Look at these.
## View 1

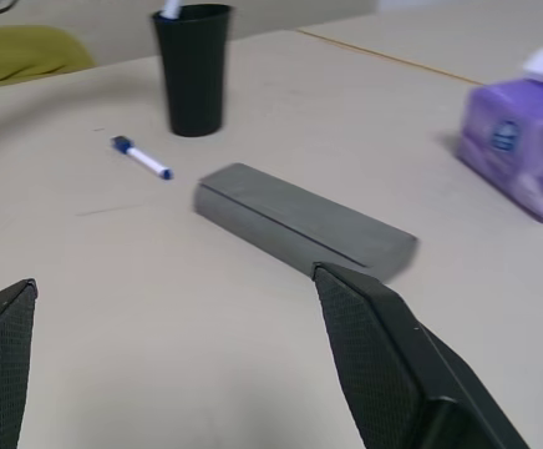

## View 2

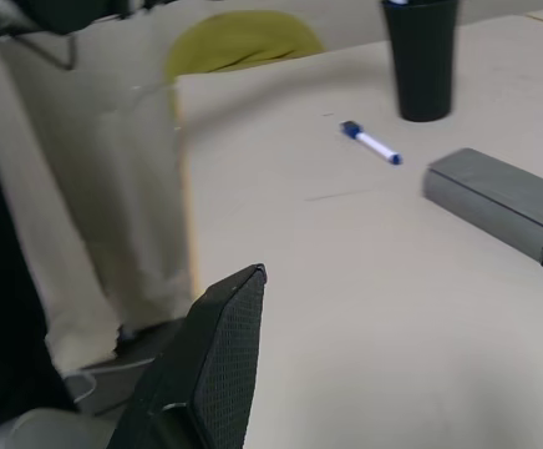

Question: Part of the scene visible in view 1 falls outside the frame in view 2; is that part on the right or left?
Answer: right

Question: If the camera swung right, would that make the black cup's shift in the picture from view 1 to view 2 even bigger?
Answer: no

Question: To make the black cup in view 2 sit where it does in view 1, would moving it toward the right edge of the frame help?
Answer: no

